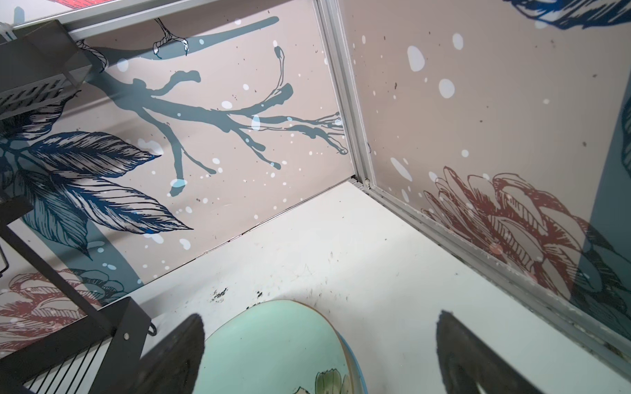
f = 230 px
Q1. What's the camera depth reading for the point at 576,125? Give it in centimetres.
A1. 19.0 centimeters

Q2. Give me the depth of the point at 236,113. Give it in centimetres.
A2. 48.7 centimeters

Q3. From where this photo was taken, how far away is the point at 527,159? Give it in centimetres.
A3. 23.8 centimeters

